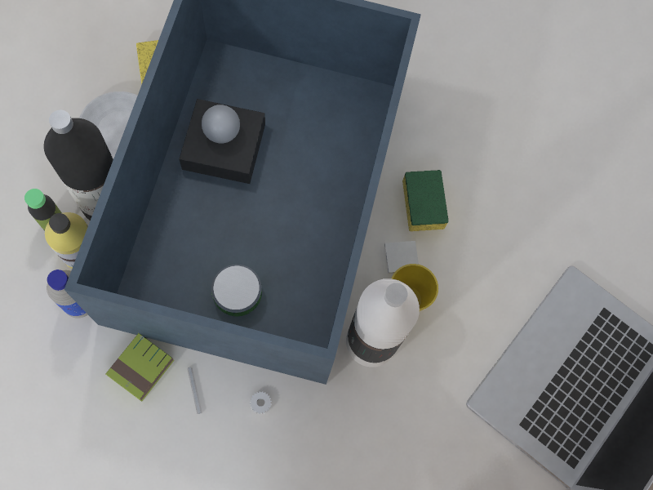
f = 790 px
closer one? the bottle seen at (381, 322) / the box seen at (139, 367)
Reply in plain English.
Out of the bottle seen at (381, 322) and the box seen at (139, 367), closest to the camera is the bottle.
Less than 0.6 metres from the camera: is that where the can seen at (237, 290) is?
No
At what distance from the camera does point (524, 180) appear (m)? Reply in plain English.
The depth of point (524, 180) is 1.47 metres.
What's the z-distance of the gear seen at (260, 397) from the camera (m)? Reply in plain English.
From the look of it, the gear seen at (260, 397) is 1.30 metres from the camera.
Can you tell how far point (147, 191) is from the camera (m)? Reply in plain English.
Measured from the camera, point (147, 191) is 1.38 metres away.
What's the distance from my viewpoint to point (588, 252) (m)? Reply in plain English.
Point (588, 252) lies at roughly 1.43 metres from the camera.
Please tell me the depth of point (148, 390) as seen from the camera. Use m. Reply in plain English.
Along the camera's viewing axis, point (148, 390) is 1.30 metres out.
